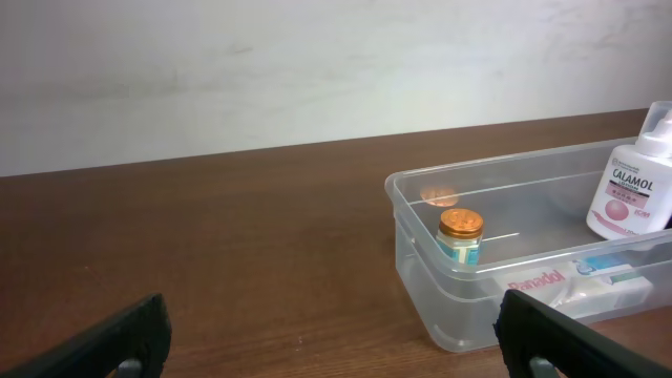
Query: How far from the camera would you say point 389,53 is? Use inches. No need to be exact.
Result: 22 in
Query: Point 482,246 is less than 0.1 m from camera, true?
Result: no
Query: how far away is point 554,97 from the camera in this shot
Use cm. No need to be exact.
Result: 65 cm
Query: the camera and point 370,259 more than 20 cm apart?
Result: yes
